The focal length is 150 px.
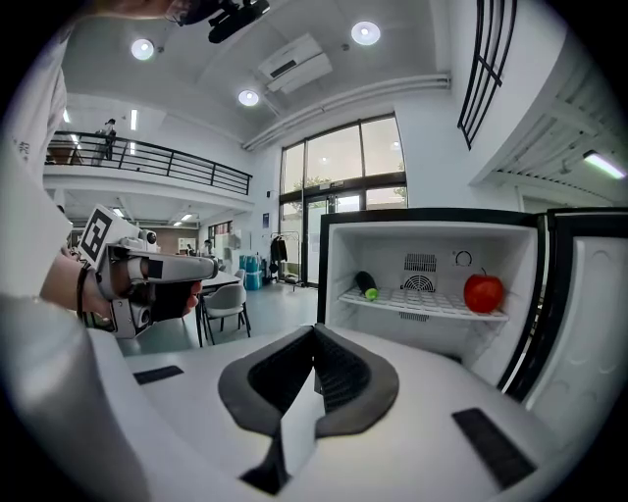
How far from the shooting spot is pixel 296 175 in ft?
13.315

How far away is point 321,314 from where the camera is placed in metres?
0.305

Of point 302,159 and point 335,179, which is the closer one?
point 335,179

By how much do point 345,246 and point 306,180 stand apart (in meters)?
4.073

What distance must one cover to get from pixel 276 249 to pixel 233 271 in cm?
195.6

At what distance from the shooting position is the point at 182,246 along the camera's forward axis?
507.4cm

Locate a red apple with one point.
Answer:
(482, 291)

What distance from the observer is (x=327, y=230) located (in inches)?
11.71

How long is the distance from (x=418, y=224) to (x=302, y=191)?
407.8cm

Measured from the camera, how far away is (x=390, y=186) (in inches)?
111.21

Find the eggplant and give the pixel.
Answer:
[367, 285]

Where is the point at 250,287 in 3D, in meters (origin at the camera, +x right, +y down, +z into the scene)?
(-1.614, 0.953, 3.575)

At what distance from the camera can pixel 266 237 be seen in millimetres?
4316

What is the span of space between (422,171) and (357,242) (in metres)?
2.982

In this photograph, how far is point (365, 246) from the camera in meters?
0.450

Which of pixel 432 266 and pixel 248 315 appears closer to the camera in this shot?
pixel 432 266

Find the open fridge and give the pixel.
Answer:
(432, 235)

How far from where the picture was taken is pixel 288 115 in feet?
10.737

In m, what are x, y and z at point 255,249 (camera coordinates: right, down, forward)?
(-1.857, -0.035, 4.559)

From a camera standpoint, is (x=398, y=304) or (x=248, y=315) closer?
(x=398, y=304)
